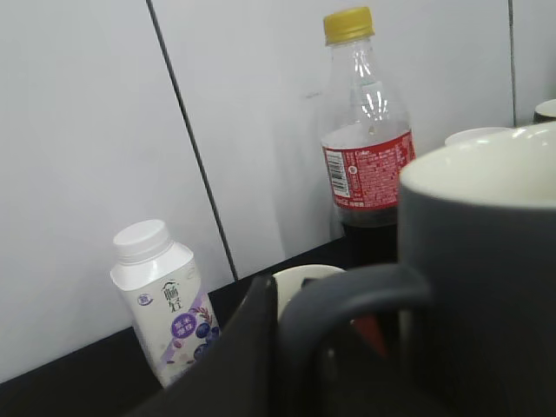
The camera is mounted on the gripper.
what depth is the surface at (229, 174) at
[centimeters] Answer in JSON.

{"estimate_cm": 41.3}

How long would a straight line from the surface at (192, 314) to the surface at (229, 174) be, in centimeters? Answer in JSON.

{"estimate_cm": 14.7}

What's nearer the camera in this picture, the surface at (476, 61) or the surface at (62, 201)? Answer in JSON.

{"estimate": "surface at (62, 201)"}

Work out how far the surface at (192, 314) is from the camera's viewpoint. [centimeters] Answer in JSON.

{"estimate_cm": 31.4}

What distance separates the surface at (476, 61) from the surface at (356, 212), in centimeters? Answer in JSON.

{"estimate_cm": 33.7}

